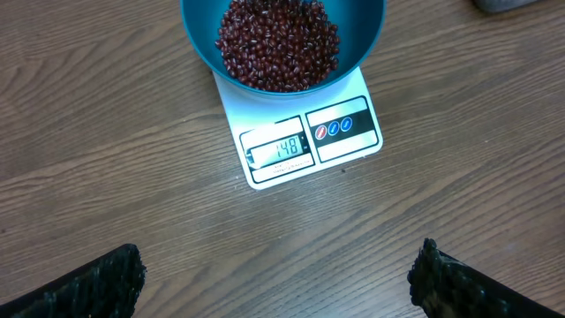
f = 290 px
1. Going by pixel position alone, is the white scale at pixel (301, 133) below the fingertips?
nope
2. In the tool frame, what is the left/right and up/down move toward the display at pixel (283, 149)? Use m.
0.001 to the right; 0.051 down
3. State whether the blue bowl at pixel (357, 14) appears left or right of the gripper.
right
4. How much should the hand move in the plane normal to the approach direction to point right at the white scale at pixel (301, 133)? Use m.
0.019 to the right; 0.036 down
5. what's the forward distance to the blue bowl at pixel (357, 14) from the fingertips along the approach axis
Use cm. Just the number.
23.6
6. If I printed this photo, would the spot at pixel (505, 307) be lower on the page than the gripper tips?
yep
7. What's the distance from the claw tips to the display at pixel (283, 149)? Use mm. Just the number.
212
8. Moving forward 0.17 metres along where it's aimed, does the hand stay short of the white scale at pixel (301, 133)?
yep
